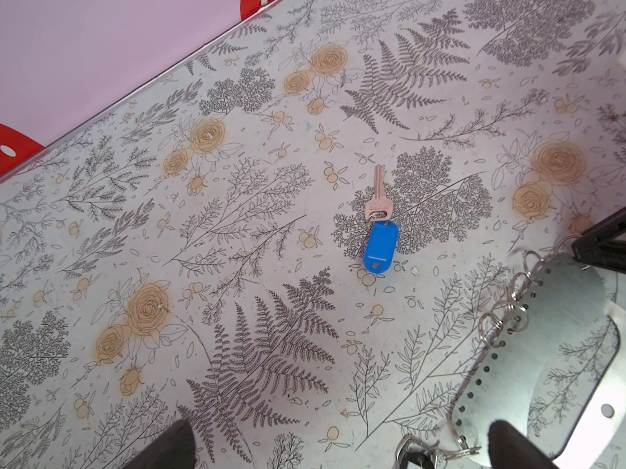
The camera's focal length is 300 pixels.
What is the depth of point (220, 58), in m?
0.34
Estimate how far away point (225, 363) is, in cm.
24.0
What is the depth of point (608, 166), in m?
0.24
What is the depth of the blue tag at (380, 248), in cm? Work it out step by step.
Real size ≈ 4.4 cm
Opposite edges: (374, 273), (387, 221)
Size in the image = √((387 − 374)² + (273 − 221)²) = 54 px
Depth = focal length × real size / size in the image = 300 × 4.4 / 54 = 24.4 cm
